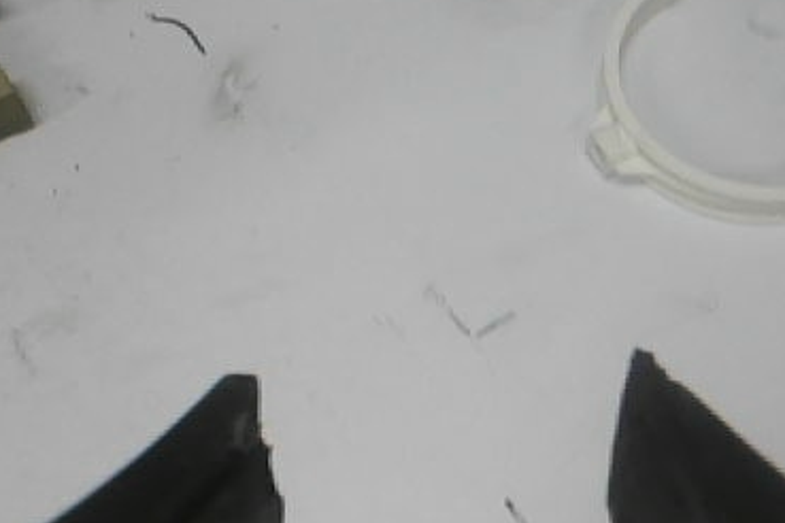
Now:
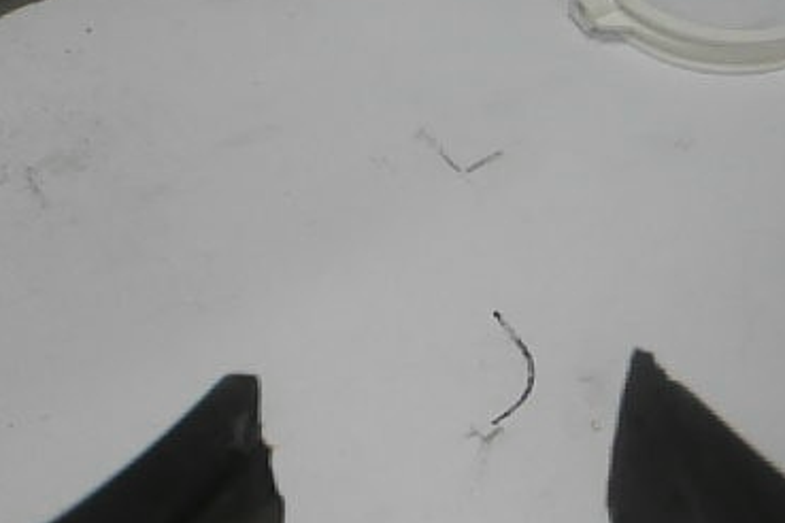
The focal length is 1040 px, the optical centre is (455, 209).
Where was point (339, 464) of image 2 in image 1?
out of view
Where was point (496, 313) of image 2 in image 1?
[508, 502]
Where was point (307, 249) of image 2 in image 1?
[309, 430]
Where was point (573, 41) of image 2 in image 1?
[590, 181]
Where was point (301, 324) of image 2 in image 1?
[303, 519]
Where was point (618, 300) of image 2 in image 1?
hidden
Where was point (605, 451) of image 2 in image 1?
out of view
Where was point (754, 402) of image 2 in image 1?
out of view
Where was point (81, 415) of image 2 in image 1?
out of view
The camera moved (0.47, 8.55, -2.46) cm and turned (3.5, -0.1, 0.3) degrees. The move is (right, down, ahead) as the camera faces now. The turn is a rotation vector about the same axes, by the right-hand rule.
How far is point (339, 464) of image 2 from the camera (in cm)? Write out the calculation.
Same point in image 1: out of view, so can't triangulate
Estimated depth ≈ 34.3 cm
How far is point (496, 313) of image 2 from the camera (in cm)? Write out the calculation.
Same point in image 1: (508, 502)
Lens distortion: small
Without the rotation = (508, 502) rotated by (-3.5, 0.1, -0.3) degrees = (513, 572)
Parallax in y = 572 - 313 = 259 px
Pixels from centre = 572 - 209 = 363 px
Depth = (focal length * move down - pixels from centre * move ahead) / parallax = (1040 * 8.55 - 363 * (-2.46)) / 259 = (8892 - (-892.98)) / 259 = 9784.98 / 259 = 37.8 cm
